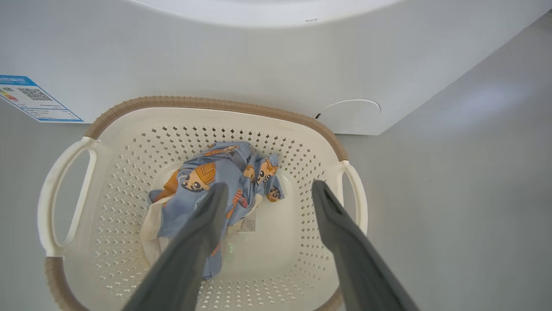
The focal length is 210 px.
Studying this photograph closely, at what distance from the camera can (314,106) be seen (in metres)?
0.310

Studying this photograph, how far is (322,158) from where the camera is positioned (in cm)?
28.0

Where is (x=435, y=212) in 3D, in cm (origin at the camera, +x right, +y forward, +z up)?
(30.7, 39.9, -12.0)

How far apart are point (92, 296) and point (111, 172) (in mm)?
122

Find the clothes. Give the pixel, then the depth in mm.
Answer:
(202,182), 248 mm

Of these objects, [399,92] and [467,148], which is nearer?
[399,92]

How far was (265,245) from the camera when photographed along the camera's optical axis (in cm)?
32.7

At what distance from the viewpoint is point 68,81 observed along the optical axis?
0.722 feet

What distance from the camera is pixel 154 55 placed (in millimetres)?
200

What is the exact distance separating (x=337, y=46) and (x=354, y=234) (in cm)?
19.2

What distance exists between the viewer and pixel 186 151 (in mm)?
317

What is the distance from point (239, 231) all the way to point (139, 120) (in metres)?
0.209

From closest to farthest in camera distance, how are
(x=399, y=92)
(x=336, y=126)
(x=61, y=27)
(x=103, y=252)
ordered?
1. (x=61, y=27)
2. (x=103, y=252)
3. (x=399, y=92)
4. (x=336, y=126)

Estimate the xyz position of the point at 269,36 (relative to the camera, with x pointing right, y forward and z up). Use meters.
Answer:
(-0.006, 0.192, 0.104)

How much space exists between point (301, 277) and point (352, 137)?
0.895ft

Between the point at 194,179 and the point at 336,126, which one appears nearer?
the point at 194,179

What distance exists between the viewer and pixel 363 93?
28.6 centimetres

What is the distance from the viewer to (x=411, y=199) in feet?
1.312
